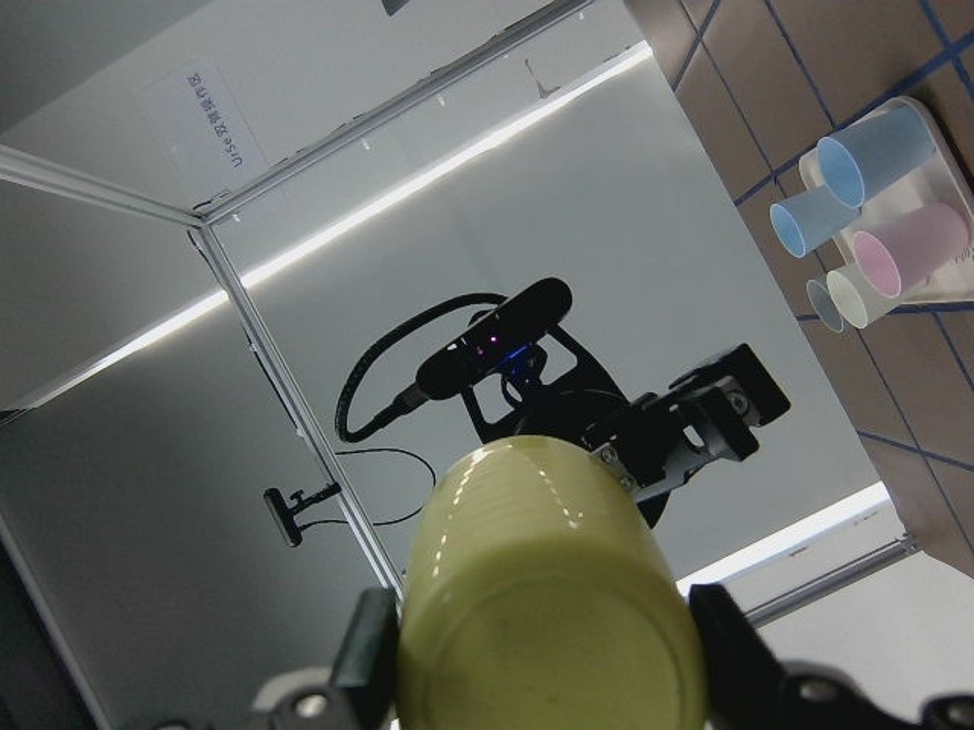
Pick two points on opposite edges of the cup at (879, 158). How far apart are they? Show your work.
Real size ~ 6.5 cm
Edges: (856, 124), (895, 180)
Apparent size = sqrt((895 - 856)**2 + (180 - 124)**2) = 68 px
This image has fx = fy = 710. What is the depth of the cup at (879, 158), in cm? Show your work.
Depth = focal length * real size / apparent size = 710 * 6.5 / 68 = 67.9 cm
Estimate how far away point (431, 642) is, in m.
0.136
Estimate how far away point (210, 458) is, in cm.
276.4
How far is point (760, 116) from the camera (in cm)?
101.5
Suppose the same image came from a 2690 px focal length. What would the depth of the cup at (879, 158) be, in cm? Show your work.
Depth = focal length * real size / apparent size = 2690 * 6.5 / 68 = 257.1 cm
